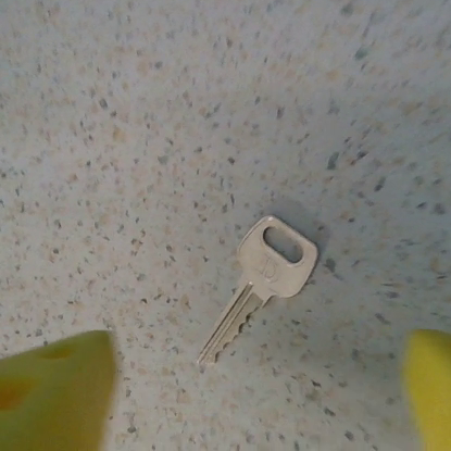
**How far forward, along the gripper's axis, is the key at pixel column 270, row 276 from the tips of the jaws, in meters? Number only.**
0.041

